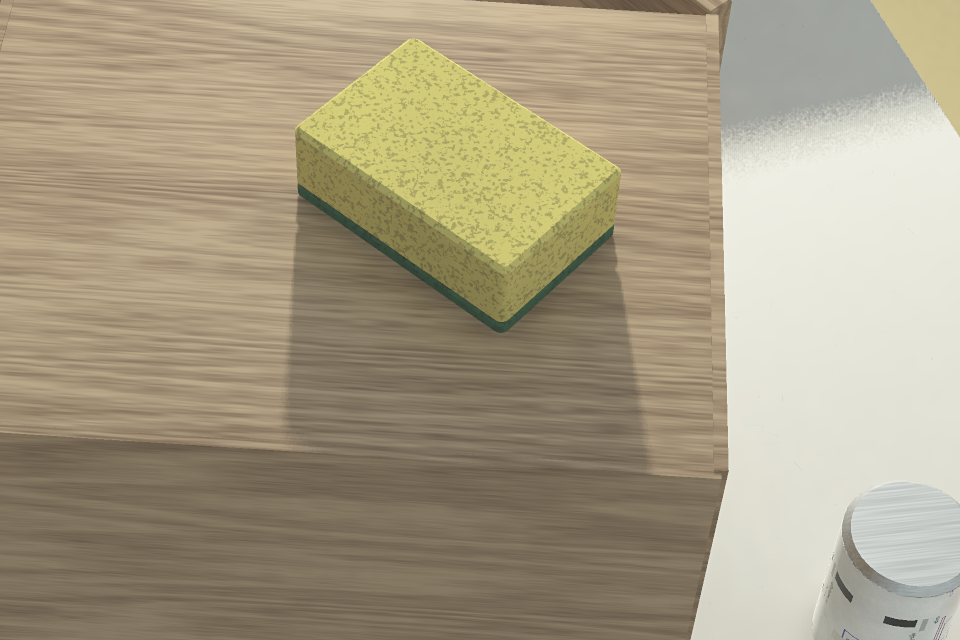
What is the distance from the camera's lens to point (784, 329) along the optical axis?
1361 mm

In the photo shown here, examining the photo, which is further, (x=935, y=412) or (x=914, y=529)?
(x=935, y=412)

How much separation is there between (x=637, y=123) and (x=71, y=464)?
0.915 feet

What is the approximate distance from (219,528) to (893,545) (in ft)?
1.440

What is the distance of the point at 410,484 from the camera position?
0.805 metres

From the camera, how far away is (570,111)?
906mm

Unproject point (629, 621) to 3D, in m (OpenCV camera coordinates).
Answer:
(0.062, 0.124, 0.876)

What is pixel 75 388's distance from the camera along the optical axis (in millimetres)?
807

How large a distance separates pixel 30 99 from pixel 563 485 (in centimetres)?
28.9

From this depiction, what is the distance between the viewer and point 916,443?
130.9 cm

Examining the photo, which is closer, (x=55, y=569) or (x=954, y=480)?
(x=55, y=569)

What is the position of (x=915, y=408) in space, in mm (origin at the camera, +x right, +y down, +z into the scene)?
(272, 55, 1325)

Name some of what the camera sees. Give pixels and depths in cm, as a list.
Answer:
- sponge (457,183): 82.5 cm

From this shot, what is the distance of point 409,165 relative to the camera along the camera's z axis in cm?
83.0

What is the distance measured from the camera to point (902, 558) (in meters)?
1.127

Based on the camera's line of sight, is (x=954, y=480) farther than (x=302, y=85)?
Yes

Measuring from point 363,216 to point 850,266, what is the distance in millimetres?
622

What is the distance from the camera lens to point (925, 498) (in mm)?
1151
